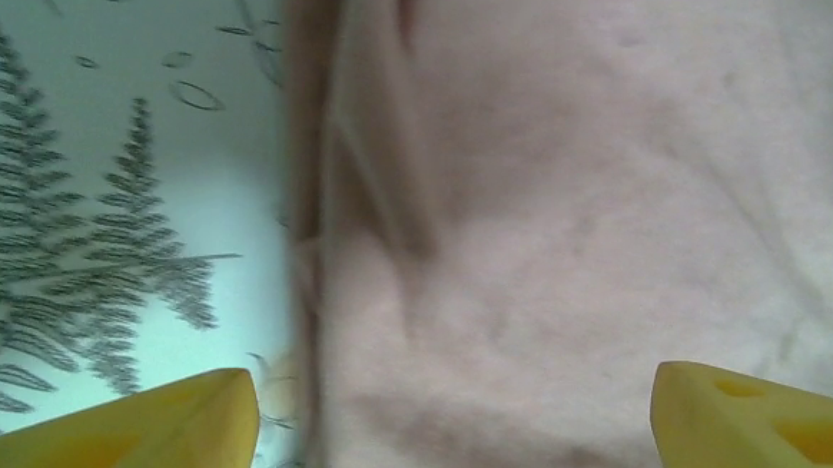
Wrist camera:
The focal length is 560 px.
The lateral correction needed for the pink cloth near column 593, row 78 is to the right.
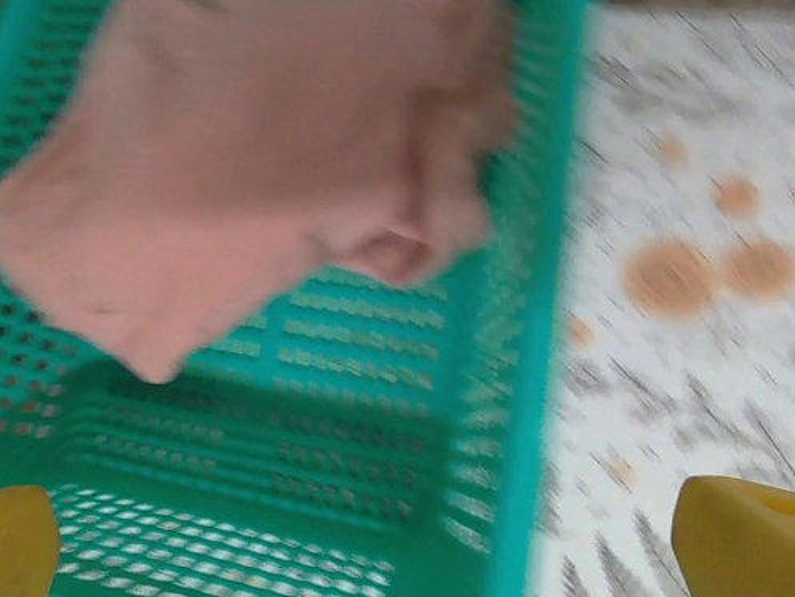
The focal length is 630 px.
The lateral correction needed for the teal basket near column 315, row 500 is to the left.
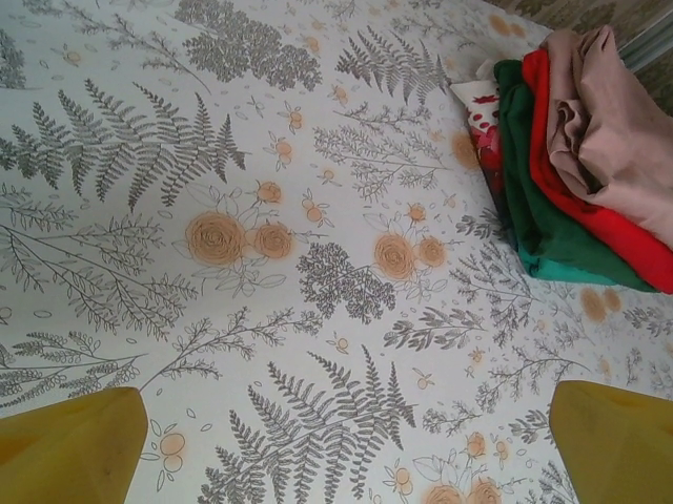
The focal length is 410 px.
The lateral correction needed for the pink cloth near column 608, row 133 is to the right.
